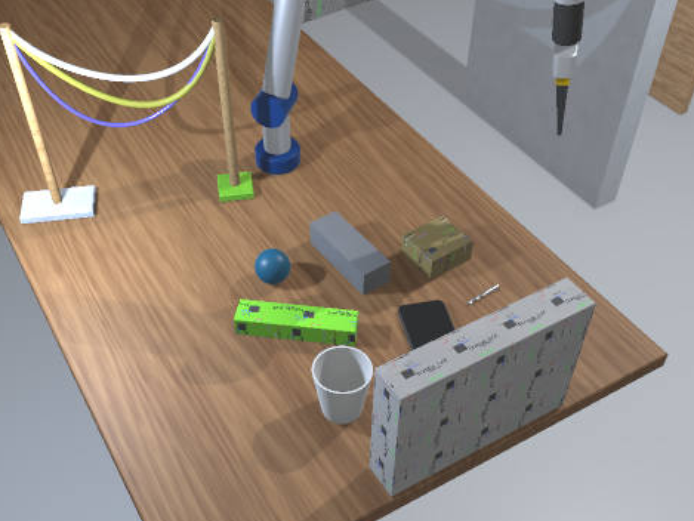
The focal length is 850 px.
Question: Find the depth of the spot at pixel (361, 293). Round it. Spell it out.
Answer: one hundred thirty-three centimetres

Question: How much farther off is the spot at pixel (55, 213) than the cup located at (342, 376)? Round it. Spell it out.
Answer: twenty-seven centimetres

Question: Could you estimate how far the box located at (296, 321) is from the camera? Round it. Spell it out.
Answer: one hundred twenty-four centimetres

